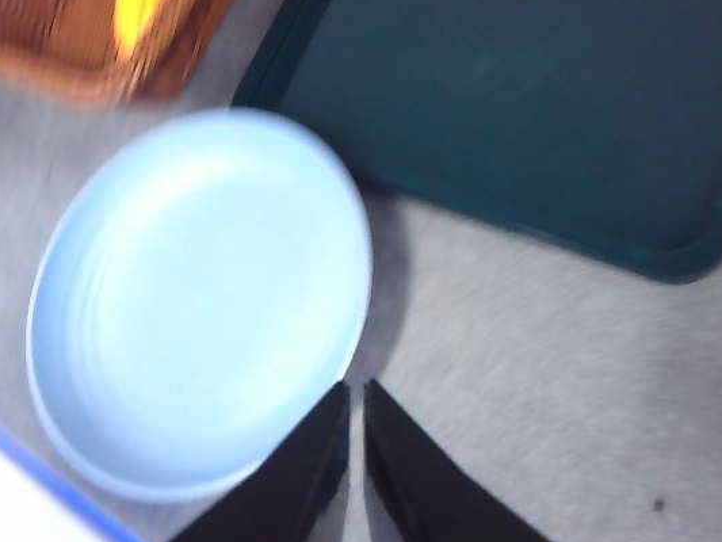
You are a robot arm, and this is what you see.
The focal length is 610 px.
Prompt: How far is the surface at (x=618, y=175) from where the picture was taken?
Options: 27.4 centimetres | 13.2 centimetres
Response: 27.4 centimetres

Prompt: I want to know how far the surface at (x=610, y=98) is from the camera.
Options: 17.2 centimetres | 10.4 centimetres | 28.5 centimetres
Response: 28.5 centimetres

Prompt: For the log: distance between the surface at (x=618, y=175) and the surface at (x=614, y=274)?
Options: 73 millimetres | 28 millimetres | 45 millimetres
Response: 45 millimetres

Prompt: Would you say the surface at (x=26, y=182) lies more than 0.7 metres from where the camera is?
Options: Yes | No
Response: No

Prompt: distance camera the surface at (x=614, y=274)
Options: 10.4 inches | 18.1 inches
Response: 10.4 inches

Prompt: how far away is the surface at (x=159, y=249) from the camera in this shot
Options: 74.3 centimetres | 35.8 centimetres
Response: 35.8 centimetres

